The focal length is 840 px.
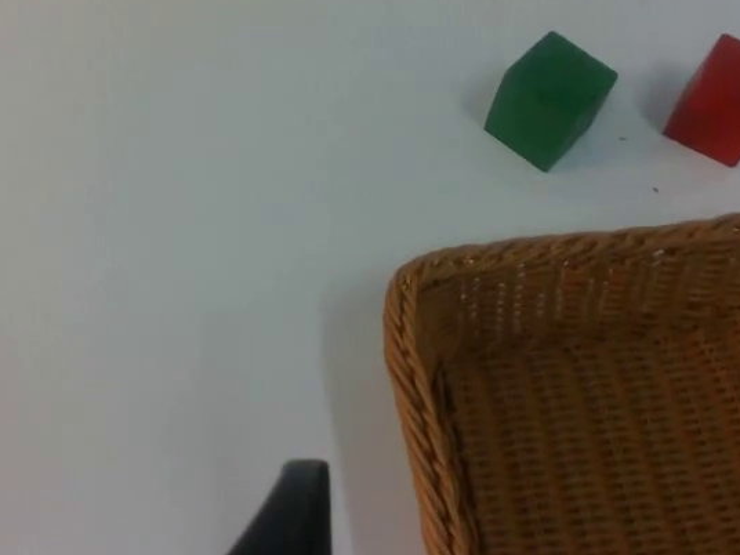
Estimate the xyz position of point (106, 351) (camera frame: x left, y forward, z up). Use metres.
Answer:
(0.130, 0.417, -0.036)

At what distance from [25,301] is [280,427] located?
0.473ft

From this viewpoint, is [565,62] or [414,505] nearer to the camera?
[414,505]

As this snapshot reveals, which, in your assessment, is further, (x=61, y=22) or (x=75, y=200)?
(x=61, y=22)

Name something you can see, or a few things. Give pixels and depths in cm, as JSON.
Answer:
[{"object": "wicker basket", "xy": [412, 352], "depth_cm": 36.6}]

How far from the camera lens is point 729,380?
0.444m

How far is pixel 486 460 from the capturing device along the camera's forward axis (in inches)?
15.91

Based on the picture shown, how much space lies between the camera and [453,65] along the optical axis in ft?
1.797

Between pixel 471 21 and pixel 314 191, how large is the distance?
7.09 inches

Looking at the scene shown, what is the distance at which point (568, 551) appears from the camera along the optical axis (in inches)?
15.27

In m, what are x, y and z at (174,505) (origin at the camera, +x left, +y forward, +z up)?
(0.089, 0.383, -0.104)

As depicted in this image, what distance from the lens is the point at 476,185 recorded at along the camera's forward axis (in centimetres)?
50.0

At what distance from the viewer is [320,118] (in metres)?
0.511

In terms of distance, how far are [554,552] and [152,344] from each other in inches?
8.49

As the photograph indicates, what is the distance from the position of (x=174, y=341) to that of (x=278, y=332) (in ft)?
0.171

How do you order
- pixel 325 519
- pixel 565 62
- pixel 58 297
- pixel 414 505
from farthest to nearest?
1. pixel 565 62
2. pixel 58 297
3. pixel 414 505
4. pixel 325 519

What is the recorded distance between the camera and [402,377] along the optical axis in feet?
1.187

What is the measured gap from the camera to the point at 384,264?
1.522 feet
